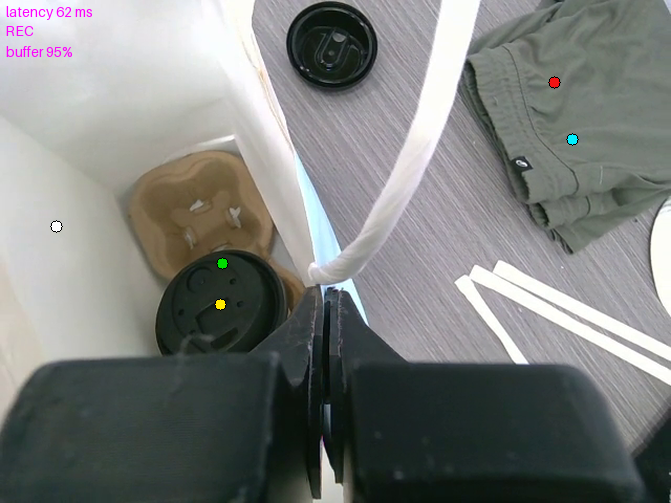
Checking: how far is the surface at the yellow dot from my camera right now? 0.278 m
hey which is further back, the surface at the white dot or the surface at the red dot the surface at the red dot
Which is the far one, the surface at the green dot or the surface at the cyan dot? the surface at the cyan dot
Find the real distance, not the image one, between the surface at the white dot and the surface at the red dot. 0.456 m
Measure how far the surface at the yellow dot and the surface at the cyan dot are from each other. 0.358 m
